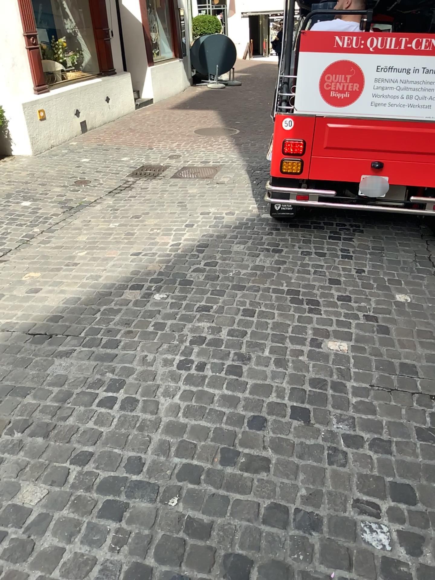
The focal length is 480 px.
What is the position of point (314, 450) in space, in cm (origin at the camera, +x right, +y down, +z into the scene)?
(38, 64, 185)

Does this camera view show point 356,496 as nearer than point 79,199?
Yes

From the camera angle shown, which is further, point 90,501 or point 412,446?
point 412,446

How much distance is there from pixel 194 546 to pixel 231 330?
1.22 meters

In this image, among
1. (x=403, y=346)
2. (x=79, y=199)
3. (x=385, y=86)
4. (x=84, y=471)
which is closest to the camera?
(x=84, y=471)

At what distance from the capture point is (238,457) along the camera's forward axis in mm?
1828

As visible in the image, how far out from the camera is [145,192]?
192 inches

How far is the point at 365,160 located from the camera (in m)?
3.35

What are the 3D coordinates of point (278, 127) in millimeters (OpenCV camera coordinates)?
(438, -1106, 3400)

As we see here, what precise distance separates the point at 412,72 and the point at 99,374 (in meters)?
2.63

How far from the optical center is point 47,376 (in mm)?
2301

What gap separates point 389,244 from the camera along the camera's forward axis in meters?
3.61

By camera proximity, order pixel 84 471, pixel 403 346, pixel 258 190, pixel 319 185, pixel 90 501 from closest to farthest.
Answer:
pixel 90 501 < pixel 84 471 < pixel 403 346 < pixel 319 185 < pixel 258 190

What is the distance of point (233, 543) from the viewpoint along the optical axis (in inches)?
59.9

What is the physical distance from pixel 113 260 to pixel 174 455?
190 cm

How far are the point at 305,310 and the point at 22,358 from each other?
1.55 metres

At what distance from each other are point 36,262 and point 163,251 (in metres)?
0.94

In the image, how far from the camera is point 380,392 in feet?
7.09

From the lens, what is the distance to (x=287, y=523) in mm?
1585

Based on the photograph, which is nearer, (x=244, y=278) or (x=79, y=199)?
(x=244, y=278)

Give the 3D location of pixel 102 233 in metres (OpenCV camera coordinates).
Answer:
(-0.94, -0.41, 3.97)

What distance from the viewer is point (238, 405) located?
6.82 feet

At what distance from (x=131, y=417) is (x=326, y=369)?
0.94 meters
